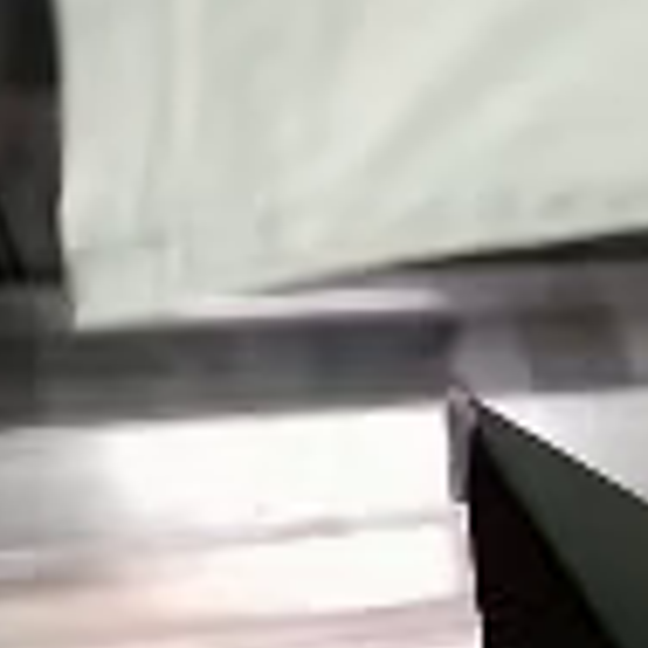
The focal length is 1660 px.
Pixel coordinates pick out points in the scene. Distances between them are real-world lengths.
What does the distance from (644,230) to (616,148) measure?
0.025 meters

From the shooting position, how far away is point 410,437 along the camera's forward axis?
1.134ft

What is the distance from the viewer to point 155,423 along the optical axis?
32.0 cm

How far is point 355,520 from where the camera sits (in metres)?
0.360

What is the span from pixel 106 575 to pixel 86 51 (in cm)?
13.6

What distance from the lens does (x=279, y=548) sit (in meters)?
0.359

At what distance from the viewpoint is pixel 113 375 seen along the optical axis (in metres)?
0.308

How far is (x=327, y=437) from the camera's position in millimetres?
338

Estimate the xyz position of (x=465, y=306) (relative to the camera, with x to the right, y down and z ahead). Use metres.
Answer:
(0.027, -0.003, 0.324)

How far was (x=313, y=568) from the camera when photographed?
14.55 inches

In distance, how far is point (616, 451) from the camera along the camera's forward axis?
14.61 inches

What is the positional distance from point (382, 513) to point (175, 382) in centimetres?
6.9

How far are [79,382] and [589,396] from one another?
112 millimetres

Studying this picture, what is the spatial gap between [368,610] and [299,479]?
0.058m

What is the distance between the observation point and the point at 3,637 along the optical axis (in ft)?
1.175

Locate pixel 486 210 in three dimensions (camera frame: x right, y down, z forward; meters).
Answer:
(0.030, -0.021, 0.306)

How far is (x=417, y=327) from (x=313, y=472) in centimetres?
4.1

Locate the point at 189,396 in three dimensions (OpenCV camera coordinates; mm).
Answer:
(-26, 14, 318)
